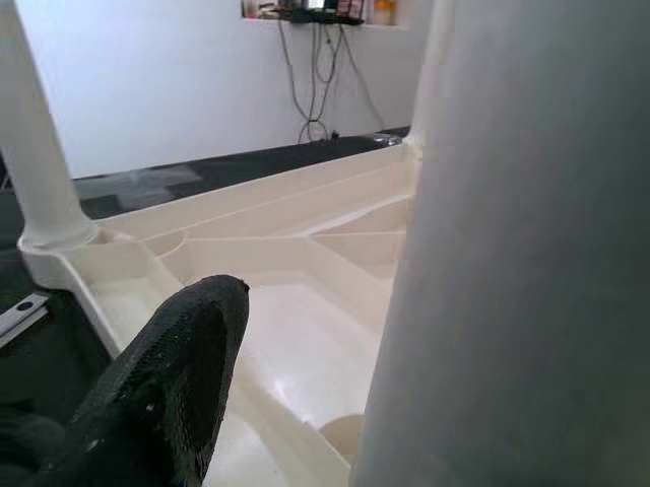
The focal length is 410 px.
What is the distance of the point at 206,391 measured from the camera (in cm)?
7.8

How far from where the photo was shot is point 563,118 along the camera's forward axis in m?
0.07

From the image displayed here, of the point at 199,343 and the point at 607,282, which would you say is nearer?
the point at 607,282

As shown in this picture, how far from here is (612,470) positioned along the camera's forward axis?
0.196 ft

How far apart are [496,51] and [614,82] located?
0.067 feet

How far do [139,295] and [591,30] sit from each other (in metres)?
0.24

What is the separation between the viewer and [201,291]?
0.09 meters

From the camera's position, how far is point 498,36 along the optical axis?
0.07 m

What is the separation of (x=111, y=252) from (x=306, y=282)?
12.3cm

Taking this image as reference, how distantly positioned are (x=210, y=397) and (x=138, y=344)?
20 millimetres

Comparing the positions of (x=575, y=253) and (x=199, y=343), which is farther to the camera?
(x=199, y=343)

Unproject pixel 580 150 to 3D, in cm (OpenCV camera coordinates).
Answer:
(3.9, -1.3, 6.2)

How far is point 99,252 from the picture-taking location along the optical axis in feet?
0.84

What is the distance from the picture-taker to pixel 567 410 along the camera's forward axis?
2.44 inches

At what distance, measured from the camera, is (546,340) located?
6.1 cm

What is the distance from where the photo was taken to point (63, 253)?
255 mm

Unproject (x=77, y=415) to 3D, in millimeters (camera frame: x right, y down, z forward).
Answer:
(-36, 26, 61)

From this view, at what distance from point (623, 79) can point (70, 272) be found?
27.0 centimetres

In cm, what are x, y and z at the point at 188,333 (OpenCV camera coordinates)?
(-2.3, 1.6, 7.1)
